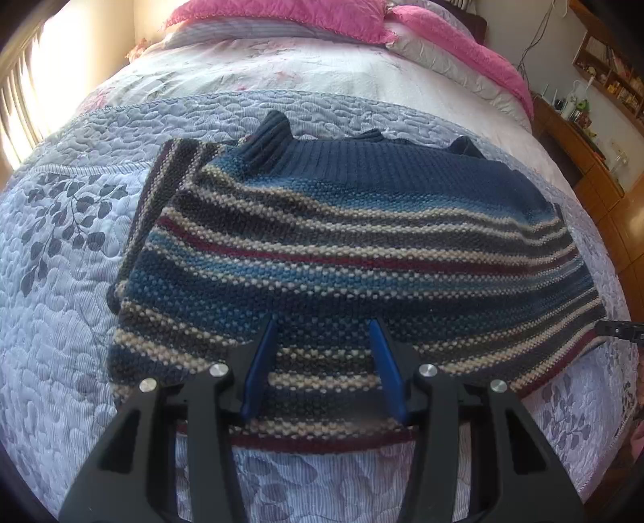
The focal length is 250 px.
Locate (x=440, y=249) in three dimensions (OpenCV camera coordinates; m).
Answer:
(0.080, -0.011, 0.154)

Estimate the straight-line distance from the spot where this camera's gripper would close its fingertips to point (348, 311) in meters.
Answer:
0.017

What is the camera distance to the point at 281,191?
0.541ft

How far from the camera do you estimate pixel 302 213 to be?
0.163 metres

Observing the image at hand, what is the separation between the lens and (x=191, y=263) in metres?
0.133

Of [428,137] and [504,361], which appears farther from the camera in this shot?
[428,137]

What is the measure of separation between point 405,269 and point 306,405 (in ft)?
0.317

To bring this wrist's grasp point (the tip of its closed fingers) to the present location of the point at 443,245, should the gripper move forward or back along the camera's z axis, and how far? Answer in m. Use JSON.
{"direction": "forward", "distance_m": 0.024}

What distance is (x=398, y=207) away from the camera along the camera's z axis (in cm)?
17.0

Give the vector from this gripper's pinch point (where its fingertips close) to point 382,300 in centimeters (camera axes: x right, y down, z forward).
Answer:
(3.3, -1.5, 0.6)

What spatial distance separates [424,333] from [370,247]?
0.199 ft

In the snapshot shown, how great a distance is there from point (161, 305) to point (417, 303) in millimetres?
146

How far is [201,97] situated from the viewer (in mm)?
268

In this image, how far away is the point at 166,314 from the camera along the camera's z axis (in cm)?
11.2

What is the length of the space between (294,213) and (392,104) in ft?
0.977

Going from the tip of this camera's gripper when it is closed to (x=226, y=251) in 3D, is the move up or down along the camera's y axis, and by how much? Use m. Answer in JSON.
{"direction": "up", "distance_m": 0.043}

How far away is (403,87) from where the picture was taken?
0.375 meters

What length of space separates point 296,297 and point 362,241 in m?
0.053

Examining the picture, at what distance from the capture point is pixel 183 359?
10.5 centimetres

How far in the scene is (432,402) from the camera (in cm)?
6.4

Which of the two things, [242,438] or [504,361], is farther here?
[504,361]

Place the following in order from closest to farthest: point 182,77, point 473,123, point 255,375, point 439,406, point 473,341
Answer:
point 439,406, point 255,375, point 473,341, point 182,77, point 473,123

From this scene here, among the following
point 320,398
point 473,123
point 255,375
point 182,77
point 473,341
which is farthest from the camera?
point 473,123

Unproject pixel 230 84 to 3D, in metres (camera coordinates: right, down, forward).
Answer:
(-0.145, -0.281, 0.288)

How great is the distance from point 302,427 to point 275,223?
0.398 feet

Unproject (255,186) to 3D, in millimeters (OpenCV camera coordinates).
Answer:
(-48, -56, 166)

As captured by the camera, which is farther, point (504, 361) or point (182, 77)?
point (182, 77)
